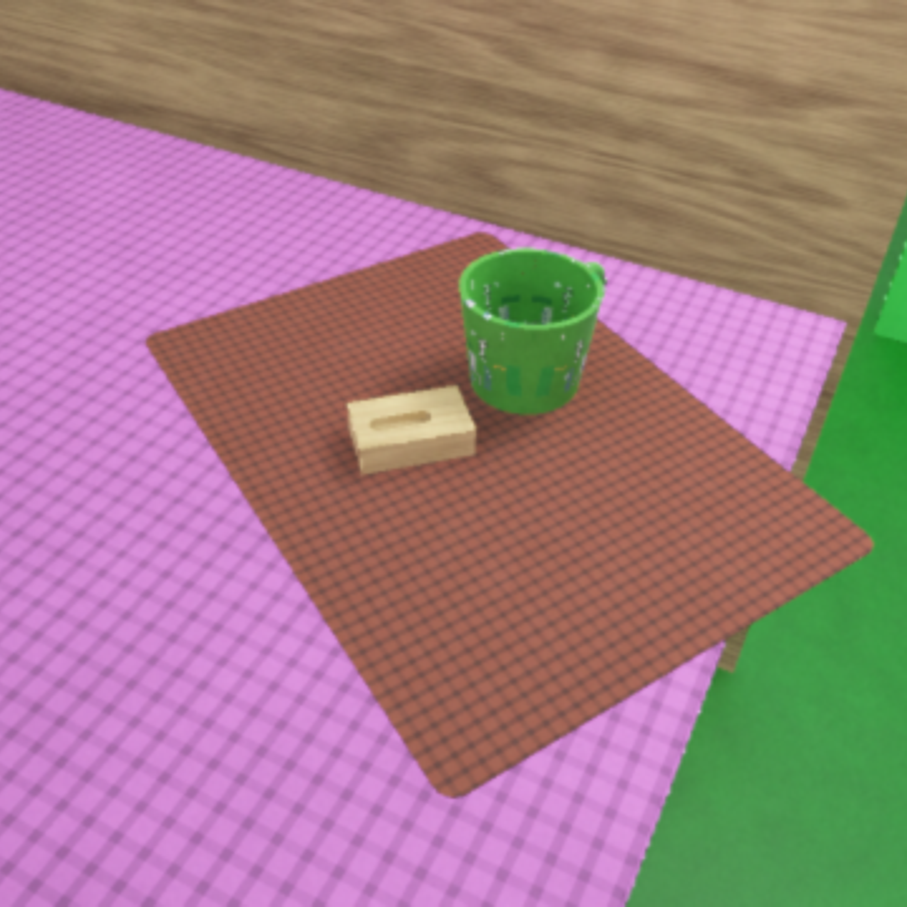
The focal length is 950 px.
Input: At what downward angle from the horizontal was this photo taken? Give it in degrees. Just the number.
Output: 43
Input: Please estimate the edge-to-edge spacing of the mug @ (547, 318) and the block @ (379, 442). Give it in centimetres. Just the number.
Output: 1.7
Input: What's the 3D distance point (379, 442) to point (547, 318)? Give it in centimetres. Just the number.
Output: 16.0
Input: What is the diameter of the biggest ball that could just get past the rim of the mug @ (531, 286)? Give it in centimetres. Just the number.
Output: 8.2
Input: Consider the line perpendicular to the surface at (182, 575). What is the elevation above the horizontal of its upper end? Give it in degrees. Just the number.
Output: 90
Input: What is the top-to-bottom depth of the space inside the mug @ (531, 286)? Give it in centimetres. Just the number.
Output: 7.1
